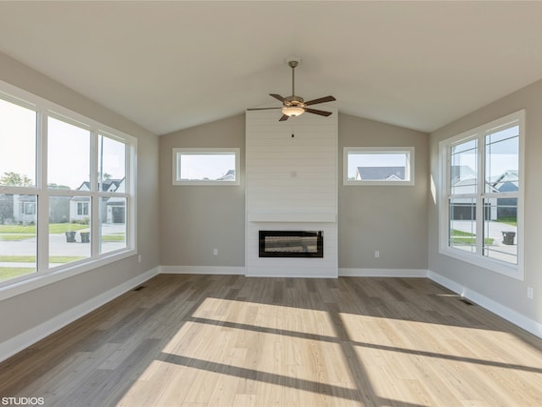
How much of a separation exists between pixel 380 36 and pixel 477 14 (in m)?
0.80

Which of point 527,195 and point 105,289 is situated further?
point 105,289

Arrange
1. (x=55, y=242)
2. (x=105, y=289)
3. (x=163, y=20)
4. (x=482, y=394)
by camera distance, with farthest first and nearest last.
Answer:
(x=105, y=289) → (x=55, y=242) → (x=163, y=20) → (x=482, y=394)

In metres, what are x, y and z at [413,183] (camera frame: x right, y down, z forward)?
(2.72, -0.38, 5.76)

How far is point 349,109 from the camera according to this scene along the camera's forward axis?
552cm

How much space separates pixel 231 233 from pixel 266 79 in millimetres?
2923

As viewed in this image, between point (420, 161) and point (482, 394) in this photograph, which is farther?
point (420, 161)

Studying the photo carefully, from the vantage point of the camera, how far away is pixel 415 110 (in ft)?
15.5

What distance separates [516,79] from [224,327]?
13.5 ft

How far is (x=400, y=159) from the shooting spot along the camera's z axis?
5866 mm

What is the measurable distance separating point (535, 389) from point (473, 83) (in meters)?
3.05

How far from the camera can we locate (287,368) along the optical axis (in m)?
2.50

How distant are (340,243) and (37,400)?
190 inches

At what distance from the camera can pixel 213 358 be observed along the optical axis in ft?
8.67

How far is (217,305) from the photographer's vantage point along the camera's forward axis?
13.3ft

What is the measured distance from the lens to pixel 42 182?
3080 mm

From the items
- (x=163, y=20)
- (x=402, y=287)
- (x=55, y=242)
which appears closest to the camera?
(x=163, y=20)

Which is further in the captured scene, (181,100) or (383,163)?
(383,163)

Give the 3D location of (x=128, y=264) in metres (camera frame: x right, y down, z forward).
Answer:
(-2.24, 0.96, 4.77)

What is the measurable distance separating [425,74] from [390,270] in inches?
142

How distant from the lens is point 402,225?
18.9 ft

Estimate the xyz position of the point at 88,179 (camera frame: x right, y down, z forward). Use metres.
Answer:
(-2.38, -0.31, 3.97)

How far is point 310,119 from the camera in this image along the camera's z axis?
5.70 m
